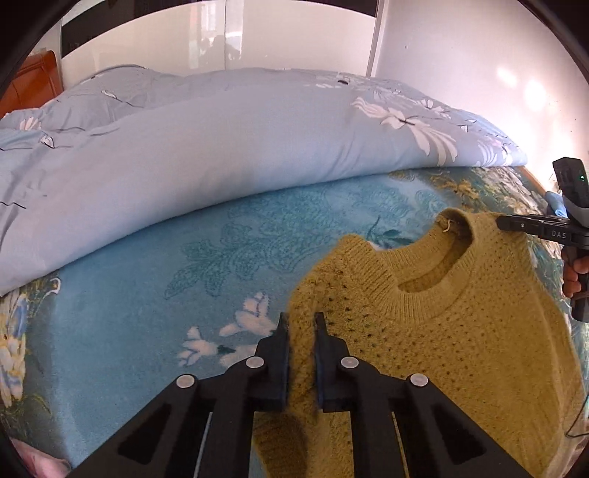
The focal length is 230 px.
Q1. Nearer to camera: the point at <379, 317>, or the point at <178, 250>?
a: the point at <178, 250> b: the point at <379, 317>
A1. b: the point at <379, 317>

Q2. the depth at the point at <384, 326>?
a: 43.0 centimetres b: 14.3 centimetres c: 24.8 centimetres d: 74.5 centimetres
A2. b: 14.3 centimetres

Q3. Compare the depth of the point at <426, 259> and the point at <433, 364>. Which is farther?
a: the point at <426, 259> b: the point at <433, 364>
A3. a: the point at <426, 259>

Q4. From the camera's viewpoint, is the point at <333, 443> closer in than the point at <469, 249>?
a: No b: Yes
A4. b: Yes

